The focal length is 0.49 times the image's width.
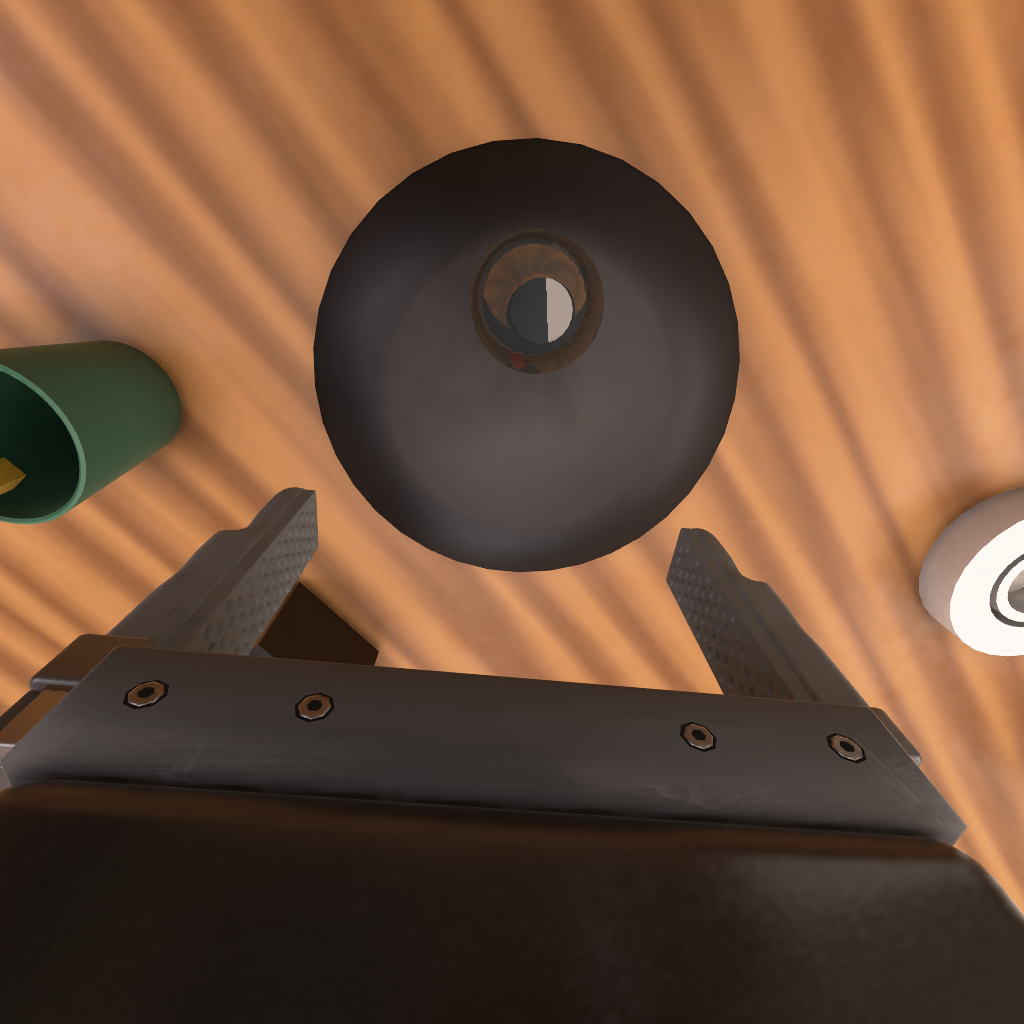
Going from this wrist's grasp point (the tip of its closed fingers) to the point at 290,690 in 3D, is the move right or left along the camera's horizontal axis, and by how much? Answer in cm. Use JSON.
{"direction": "left", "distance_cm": 2.5}

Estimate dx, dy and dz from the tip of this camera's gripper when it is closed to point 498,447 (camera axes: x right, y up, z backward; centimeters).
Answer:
(-0.3, 4.1, -10.7)

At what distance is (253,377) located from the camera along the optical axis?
0.903ft

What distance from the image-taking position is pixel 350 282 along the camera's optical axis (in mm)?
248

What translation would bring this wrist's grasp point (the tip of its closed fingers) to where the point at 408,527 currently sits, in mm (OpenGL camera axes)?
(-56, -1, -142)

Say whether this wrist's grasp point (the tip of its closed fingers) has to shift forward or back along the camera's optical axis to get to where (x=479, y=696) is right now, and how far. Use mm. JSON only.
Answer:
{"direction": "back", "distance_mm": 92}

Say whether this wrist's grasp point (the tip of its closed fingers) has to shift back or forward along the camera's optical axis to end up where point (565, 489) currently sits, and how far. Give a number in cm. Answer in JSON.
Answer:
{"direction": "forward", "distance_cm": 11.7}

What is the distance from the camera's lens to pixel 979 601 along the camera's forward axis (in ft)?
1.011

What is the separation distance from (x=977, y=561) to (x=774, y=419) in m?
0.144

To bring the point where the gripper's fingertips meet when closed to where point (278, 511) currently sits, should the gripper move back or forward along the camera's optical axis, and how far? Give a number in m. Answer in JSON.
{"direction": "back", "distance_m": 0.024}

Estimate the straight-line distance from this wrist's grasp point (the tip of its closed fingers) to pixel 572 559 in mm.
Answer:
159

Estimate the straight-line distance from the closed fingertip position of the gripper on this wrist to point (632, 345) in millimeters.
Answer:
137

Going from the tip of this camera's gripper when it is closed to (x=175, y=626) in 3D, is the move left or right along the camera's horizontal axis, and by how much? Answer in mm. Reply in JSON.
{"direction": "left", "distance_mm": 57}

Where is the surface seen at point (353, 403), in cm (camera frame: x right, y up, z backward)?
(-8.0, 5.5, -26.4)

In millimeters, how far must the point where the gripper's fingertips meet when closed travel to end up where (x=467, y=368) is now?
120

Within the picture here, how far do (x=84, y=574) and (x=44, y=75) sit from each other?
0.255 meters

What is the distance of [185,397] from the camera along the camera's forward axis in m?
0.279

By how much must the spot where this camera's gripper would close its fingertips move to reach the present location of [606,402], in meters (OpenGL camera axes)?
(0.051, 0.062, -0.098)

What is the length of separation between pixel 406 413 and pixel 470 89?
142 millimetres

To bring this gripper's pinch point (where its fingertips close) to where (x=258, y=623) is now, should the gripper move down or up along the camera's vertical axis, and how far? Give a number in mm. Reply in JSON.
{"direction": "down", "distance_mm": 18}
